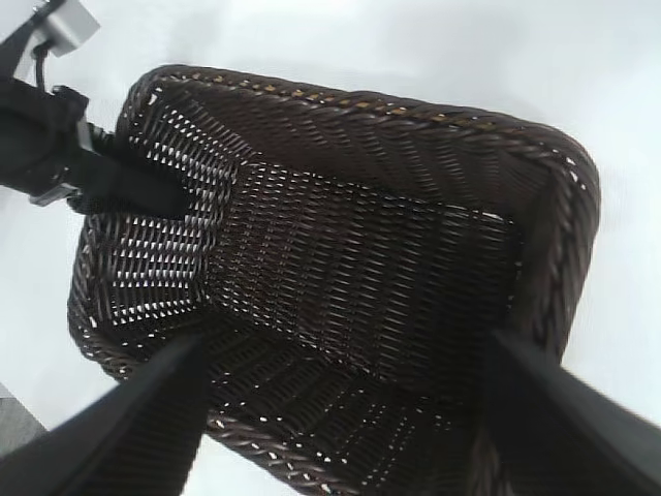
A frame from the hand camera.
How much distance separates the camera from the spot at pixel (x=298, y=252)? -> approx. 39.2cm
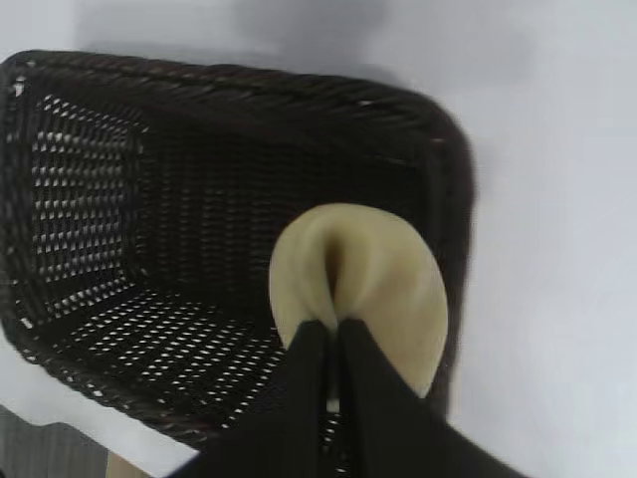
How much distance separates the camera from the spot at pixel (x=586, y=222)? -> approx. 26.8cm
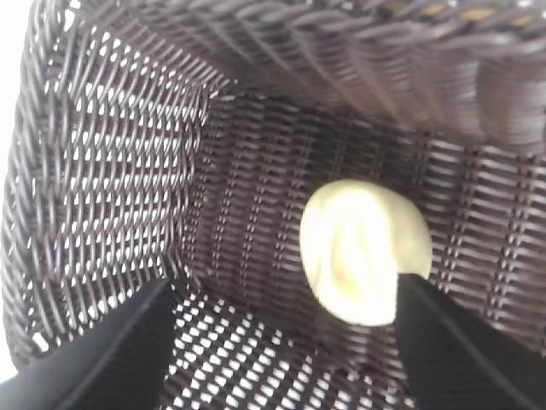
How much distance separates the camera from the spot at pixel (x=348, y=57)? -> approx. 14.0cm
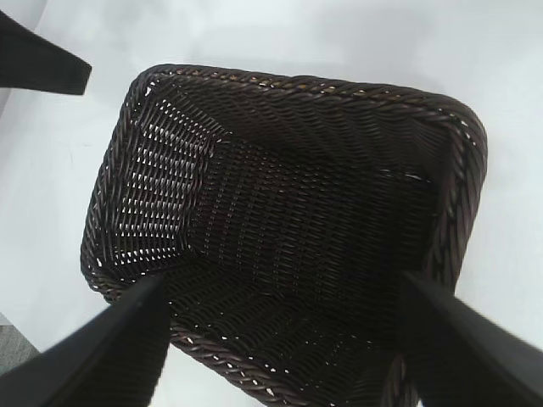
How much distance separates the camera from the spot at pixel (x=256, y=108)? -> approx. 32.5cm
